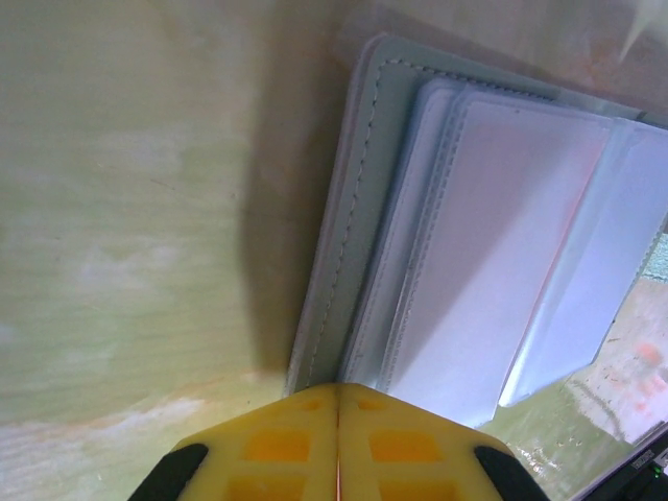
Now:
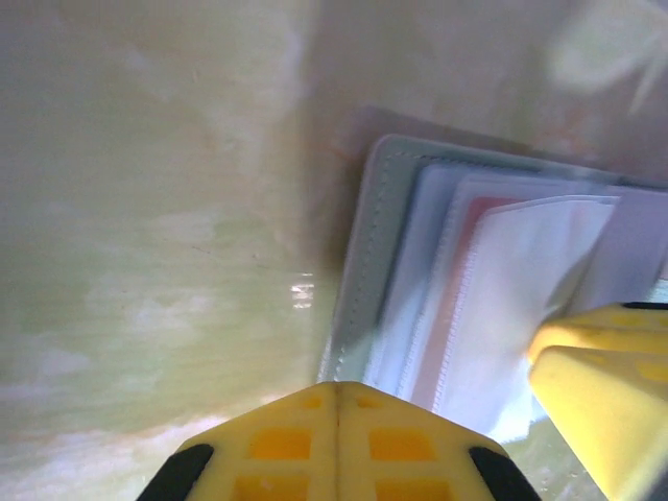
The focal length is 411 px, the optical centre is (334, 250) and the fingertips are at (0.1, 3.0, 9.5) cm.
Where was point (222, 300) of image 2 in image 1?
[194, 253]
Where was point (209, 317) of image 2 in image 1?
[176, 275]
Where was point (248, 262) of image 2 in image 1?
[226, 204]
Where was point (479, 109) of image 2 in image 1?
[503, 24]
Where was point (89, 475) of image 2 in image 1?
[24, 478]
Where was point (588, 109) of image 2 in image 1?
[615, 43]
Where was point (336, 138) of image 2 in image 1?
[336, 42]
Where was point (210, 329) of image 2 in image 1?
[178, 290]
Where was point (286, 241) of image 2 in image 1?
[274, 178]
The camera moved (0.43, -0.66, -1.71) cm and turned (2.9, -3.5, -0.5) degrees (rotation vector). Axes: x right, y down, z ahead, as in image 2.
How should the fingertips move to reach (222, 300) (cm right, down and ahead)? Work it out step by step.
Match in image 1: (194, 253)
Lens distortion: small
Corrected for the turn = (194, 253) rotated by (-2.9, 3.5, 0.5) degrees = (221, 272)
Parallax in y = 272 - 300 = -28 px
Pixels from centre = 272 - 250 = 22 px
Depth = (focal length * move down - pixels from centre * move ahead) / parallax = (411 * (-0.66) - 22 * (-1.71)) / (-28) = (-271.26 - (-37.62)) / (-28) = -233.64 / (-28) = 8.3 cm
Right of the camera = (x - centre x) * depth / focal length = (222 - 334) * 8.3 / 411 = -2.3 cm
Down from the camera = (y - centre y) * depth / focal length = (300 - 250) * 8.3 / 411 = 1.0 cm
Offset = (right, down, depth) - fingertips = (-2.3, 1.0, 8.3) - (0.1, 3.0, 9.5) = (-2.4, -2.0, -1.2) cm
Would the fingertips close on that exact spot? no
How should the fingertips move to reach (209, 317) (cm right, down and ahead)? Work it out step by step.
Match in image 1: (176, 275)
Lens distortion: small
Corrected for the turn = (176, 275) rotated by (-2.9, 3.5, 0.5) degrees = (203, 294)
Parallax in y = 294 - 317 = -23 px
Pixels from centre = 294 - 250 = 44 px
Depth = (focal length * move down - pixels from centre * move ahead) / parallax = (411 * (-0.66) - 44 * (-1.71)) / (-23) = (-271.26 - (-75.24)) / (-23) = -196.02 / (-23) = 8.5 cm
Right of the camera = (x - centre x) * depth / focal length = (209 - 334) * 8.5 / 411 = -2.6 cm
Down from the camera = (y - centre y) * depth / focal length = (317 - 250) * 8.5 / 411 = 1.4 cm
Offset = (right, down, depth) - fingertips = (-2.6, 1.4, 8.5) - (0.1, 3.0, 9.5) = (-2.7, -1.6, -1.0) cm
Would the fingertips close on that exact spot? no
